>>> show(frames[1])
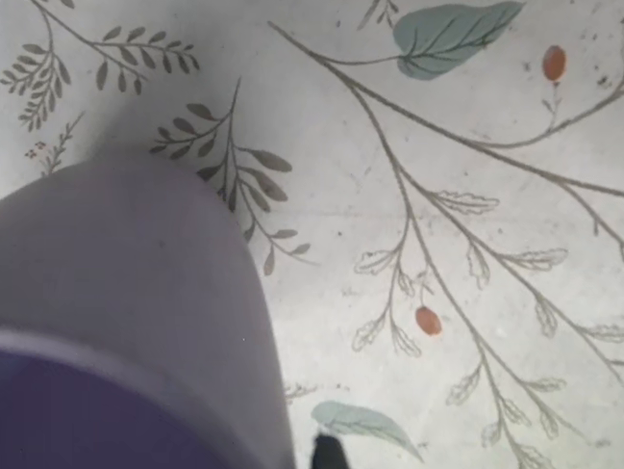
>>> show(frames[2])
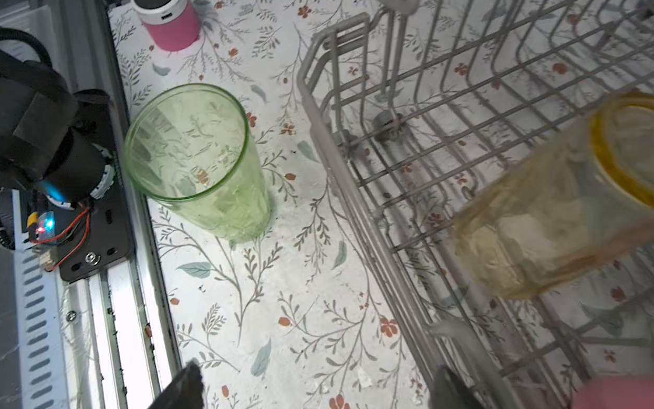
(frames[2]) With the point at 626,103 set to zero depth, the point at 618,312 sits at 130 mm.
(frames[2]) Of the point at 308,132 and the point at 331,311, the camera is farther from the point at 308,132.
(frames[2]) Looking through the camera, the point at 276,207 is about 357 mm away.
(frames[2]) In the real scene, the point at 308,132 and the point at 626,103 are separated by 268 mm, point to point.
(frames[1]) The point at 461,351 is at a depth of 186 mm.
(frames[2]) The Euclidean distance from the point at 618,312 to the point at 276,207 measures 311 mm.
